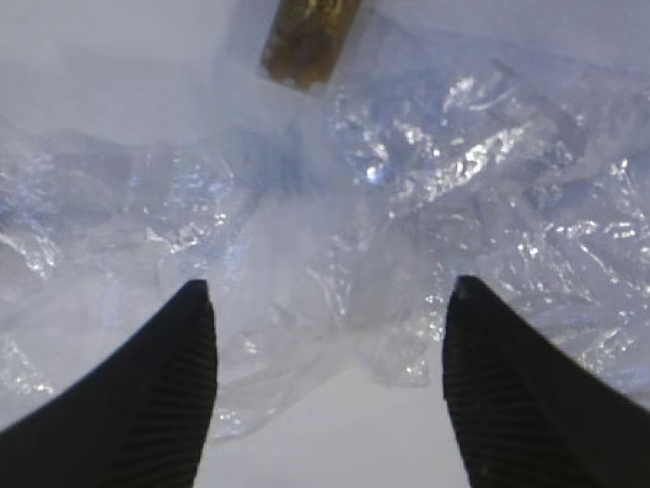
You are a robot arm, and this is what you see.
lateral offset of the sheet at (429, 205) from the gripper fingers (mm)? Number only. Count right as positive.
Answer:
24
Looking at this photo, what's the depth of the sheet at (429, 205) (mm)? Number only.
Answer:
141
